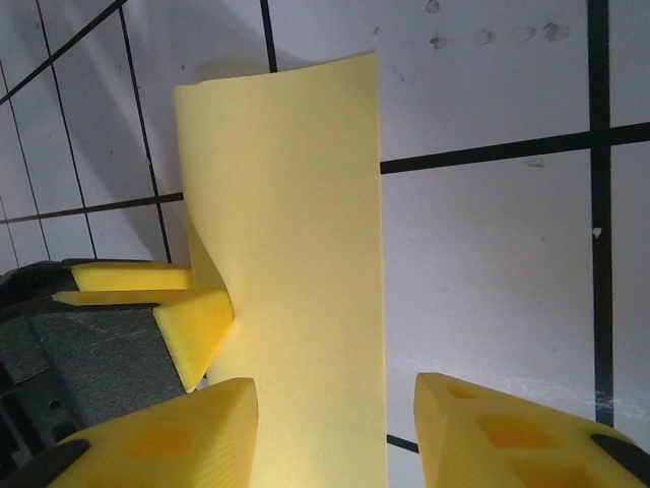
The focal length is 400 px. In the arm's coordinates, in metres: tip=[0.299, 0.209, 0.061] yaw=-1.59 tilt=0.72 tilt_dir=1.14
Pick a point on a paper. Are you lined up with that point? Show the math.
Paper: pixel (296, 225)
Going straight down, the gripper lands at: (428, 328)
Gap right in the image ≈ -0.054 m
Gap up in the image ≈ 0.031 m
Image right, in the arm's axes = (cos(yaw), sin(yaw)) = (cos(-1.59), sin(-1.59)) = (-0.019, -1.000)
Image up, in the arm's axes = (-sin(yaw), cos(yaw)) = (1.000, -0.019)
Move = gap right · image right + gap up · image up = -0.054 · (-0.019, -1.000) + 0.031 · (1.000, -0.019) = (0.032, 0.053) m
Target = tip + move = (0.299, 0.209) + (0.032, 0.053) = (0.331, 0.262) m
Distance to move = √(0.032² + 0.053²) = 0.062 m
Lined up (within 0.02 m)? 0.062 ≥ 0.02, so no
